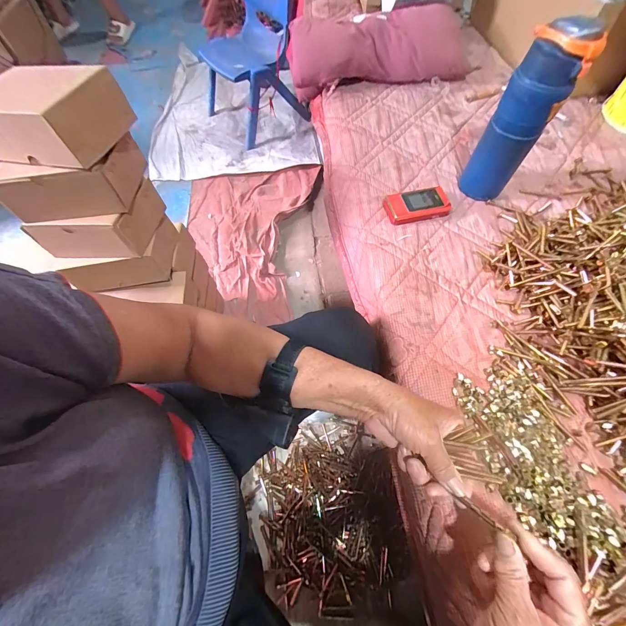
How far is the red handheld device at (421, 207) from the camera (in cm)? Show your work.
Opposite edges: (385, 211), (448, 199)
True span: about 10.8 cm
Span in the image = sqrt((448 - 385)^2 + (211 - 199)^2) = 64 px
Focal length: about 300 px
Depth = focal length * true span / span in the image = 300 * 10.8 / 64 = 50.6 cm
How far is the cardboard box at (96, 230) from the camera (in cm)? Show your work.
Opposite edges: (44, 248), (165, 205)
True span: about 22.8 cm
Span in the image = sqrt((165 - 44)^2 + (248 - 205)^2) = 128 px
Depth = focal length * true span / span in the image = 300 * 22.8 / 128 = 53.4 cm
